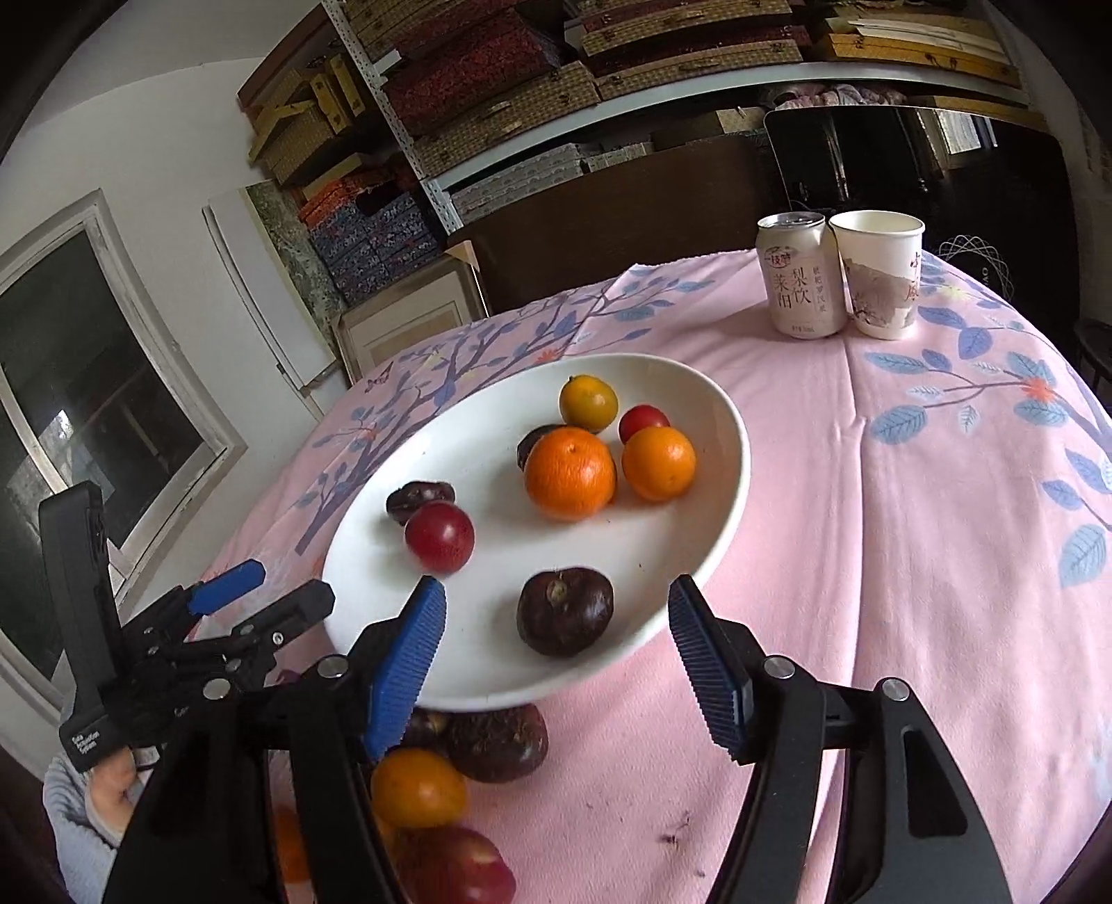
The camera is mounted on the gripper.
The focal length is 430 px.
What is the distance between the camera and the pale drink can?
0.231 metres
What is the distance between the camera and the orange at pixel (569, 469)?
0.206 metres
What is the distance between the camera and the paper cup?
0.185 metres
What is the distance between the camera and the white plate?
0.199 metres
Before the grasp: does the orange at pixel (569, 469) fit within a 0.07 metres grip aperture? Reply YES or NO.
YES
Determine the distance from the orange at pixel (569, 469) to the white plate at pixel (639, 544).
0.049 metres
